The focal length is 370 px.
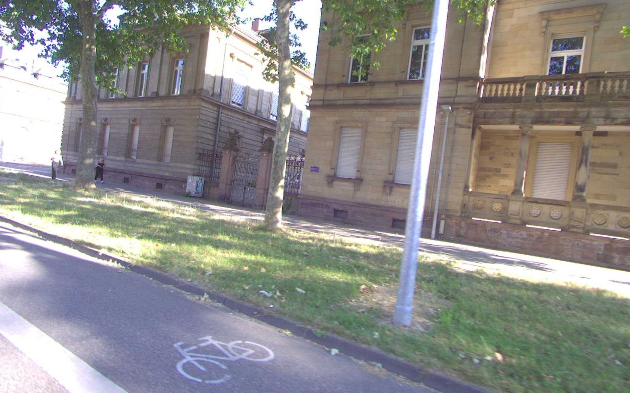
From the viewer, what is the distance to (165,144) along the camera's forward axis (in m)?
22.2

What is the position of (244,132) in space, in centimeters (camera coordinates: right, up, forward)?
(-441, 387, 2315)

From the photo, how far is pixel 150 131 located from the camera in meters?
22.6

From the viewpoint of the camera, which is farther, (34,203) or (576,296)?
(34,203)

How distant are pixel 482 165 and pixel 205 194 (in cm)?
1374

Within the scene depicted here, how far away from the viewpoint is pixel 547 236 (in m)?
11.2

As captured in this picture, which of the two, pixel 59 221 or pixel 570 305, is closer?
pixel 570 305

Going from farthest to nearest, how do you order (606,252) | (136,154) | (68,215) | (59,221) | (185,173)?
(136,154)
(185,173)
(606,252)
(68,215)
(59,221)

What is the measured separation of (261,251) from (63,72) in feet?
60.4

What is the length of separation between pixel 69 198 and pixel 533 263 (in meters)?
14.8

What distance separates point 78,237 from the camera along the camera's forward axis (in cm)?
711

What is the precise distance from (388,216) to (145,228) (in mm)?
8658

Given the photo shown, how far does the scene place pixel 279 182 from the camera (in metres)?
10.1

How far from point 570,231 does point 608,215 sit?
1.04 metres

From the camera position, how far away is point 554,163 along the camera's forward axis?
1293 centimetres

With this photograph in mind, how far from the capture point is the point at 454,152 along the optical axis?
12792mm

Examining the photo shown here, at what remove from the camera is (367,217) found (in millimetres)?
14453

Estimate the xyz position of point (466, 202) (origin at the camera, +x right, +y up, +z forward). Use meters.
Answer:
(5.25, -0.19, 12.61)

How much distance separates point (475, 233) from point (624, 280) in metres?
4.37

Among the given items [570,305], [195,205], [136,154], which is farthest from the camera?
[136,154]

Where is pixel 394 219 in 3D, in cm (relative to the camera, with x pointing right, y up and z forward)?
(307, -87, 1397)

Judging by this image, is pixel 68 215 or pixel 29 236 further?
pixel 68 215

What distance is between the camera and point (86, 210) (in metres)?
10.6
